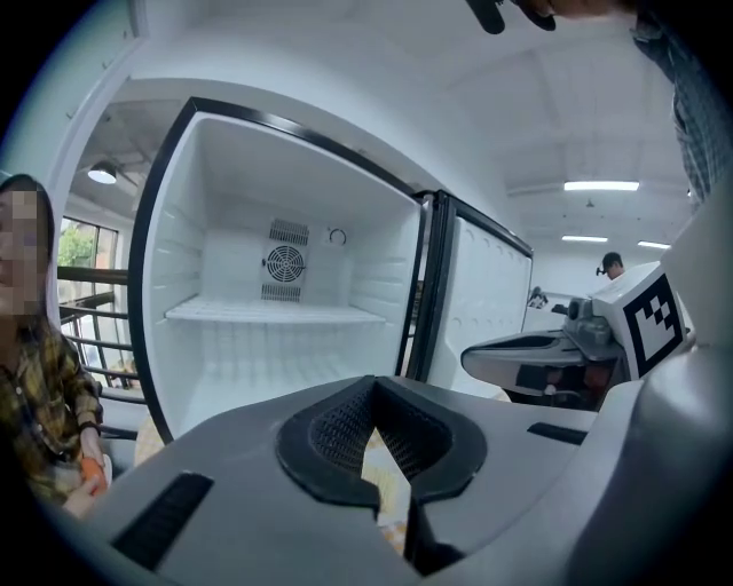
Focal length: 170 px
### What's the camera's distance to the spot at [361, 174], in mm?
233 millimeters

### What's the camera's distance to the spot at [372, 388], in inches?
3.9 inches

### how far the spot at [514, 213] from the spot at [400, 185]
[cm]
474.7 centimeters

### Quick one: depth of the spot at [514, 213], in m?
3.175 meters

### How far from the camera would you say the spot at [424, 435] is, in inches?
2.5 inches

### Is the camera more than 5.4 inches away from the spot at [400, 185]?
Yes

